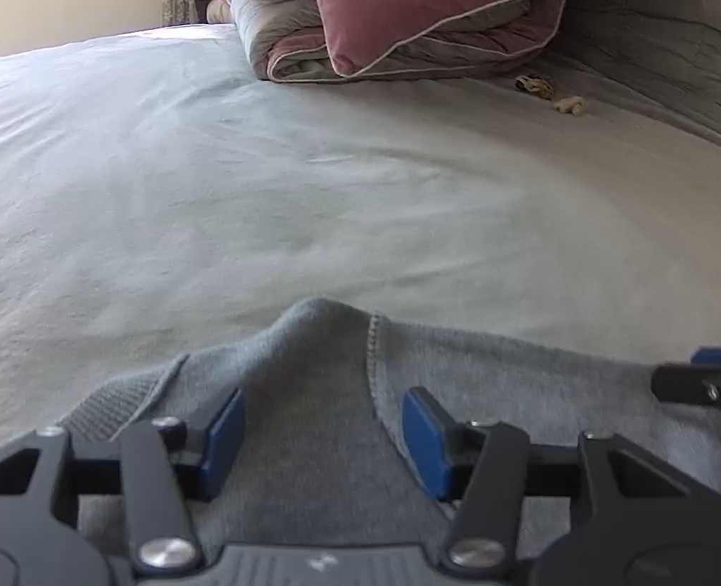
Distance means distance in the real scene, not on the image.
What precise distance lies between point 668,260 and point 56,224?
414 millimetres

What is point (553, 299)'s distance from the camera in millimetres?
276

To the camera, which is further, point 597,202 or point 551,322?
point 597,202

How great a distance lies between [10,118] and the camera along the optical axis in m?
0.510

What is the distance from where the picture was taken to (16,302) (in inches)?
9.57

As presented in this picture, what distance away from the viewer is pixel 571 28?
73.7 centimetres

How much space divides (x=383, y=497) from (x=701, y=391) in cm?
14.3

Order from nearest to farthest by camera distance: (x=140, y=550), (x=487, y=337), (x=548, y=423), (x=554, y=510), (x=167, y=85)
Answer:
1. (x=140, y=550)
2. (x=554, y=510)
3. (x=548, y=423)
4. (x=487, y=337)
5. (x=167, y=85)

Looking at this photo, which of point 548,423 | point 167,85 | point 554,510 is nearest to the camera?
point 554,510

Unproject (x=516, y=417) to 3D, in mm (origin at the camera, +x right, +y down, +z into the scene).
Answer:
(65, 51, 209)

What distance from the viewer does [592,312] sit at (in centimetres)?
27.1

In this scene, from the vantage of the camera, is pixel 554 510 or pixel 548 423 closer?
pixel 554 510

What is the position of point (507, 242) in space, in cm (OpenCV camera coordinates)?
(9.2, -3.1, 32.1)

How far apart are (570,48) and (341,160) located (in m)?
0.566

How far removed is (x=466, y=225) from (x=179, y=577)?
0.988 ft

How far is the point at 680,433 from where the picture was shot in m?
0.203

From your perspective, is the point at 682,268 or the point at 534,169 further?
the point at 534,169

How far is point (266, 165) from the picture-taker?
398mm

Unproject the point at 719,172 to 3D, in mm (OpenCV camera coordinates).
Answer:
(375, -119, 449)

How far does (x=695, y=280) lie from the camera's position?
0.303m

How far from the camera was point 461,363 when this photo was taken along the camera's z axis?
0.232 meters

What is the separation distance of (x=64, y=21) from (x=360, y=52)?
1.862 m

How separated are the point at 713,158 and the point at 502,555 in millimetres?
583
